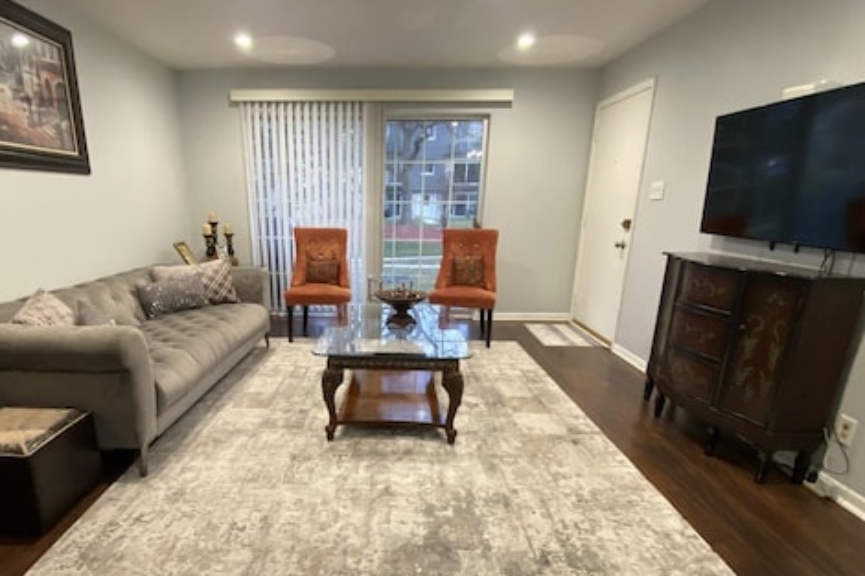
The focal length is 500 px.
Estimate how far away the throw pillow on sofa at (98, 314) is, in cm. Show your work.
Endpoints: (76, 319), (115, 319)
Physical span ≈ 20.9 cm
Span in the image = 115 - 76 = 39 px
Distance = focal length · physical span / span in the image = 500 · 20.9 / 39 = 267.9 cm
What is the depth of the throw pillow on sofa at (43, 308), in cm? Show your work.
Endpoints: (11, 319), (76, 319)
Physical span ≈ 31.2 cm
Span in the image = 76 - 11 = 65 px
Distance = focal length · physical span / span in the image = 500 · 31.2 / 65 = 240.0 cm
